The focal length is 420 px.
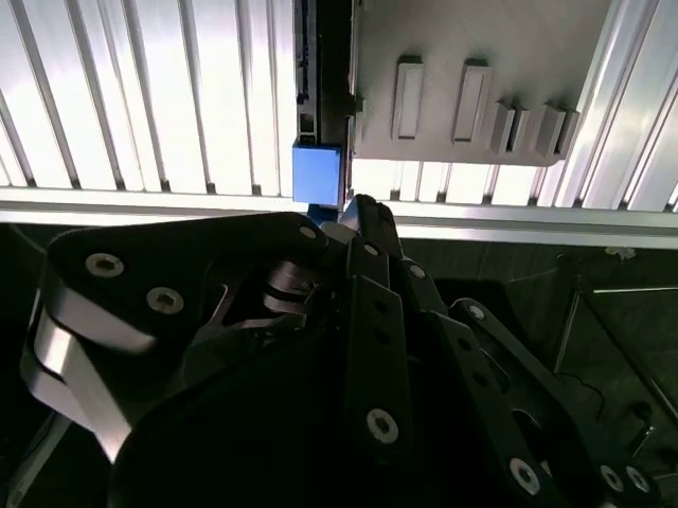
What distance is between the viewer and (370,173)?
1.149ft

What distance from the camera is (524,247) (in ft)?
4.349

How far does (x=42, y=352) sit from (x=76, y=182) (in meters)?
0.348

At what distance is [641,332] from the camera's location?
143.4cm

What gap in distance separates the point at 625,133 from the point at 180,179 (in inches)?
14.32

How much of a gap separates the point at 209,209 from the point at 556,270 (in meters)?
1.300

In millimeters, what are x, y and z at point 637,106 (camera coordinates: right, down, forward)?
(226, -110, 314)

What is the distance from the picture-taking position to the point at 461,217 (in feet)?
1.219

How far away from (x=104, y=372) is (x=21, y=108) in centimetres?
36.2

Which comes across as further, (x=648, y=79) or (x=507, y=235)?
(x=507, y=235)

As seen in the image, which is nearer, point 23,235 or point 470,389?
point 470,389

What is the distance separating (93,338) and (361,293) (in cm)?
5.3

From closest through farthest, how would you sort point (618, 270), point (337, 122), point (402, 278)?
point (402, 278) → point (337, 122) → point (618, 270)

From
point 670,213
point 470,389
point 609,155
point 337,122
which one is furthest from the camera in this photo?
point 670,213

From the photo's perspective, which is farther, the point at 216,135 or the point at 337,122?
the point at 216,135

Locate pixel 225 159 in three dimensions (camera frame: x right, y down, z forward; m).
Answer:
(-0.094, -0.077, 0.349)

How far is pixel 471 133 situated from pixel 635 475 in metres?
0.268

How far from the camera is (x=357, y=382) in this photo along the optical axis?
0.231 feet

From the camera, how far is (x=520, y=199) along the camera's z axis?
1.177ft

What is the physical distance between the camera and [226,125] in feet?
1.094

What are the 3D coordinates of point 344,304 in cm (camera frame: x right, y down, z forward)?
(0.2, 1.2, 9.3)

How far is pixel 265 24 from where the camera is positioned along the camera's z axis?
29.4 centimetres

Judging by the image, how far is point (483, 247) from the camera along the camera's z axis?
1.330 metres
